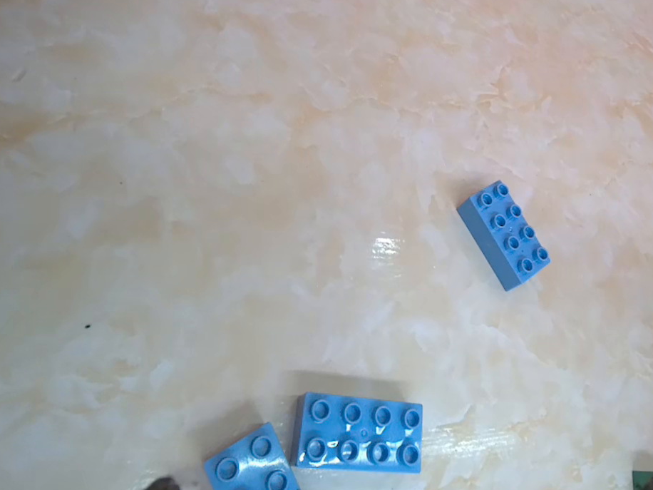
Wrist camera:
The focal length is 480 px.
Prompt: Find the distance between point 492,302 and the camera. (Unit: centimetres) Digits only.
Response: 30.6

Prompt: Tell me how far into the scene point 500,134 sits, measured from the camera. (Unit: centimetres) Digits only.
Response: 35.6

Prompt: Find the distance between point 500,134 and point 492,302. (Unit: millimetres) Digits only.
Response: 131

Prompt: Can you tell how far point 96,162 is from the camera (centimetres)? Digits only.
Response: 28.0

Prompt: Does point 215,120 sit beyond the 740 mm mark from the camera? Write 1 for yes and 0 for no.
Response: 0

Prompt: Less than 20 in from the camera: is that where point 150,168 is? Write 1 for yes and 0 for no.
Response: 1

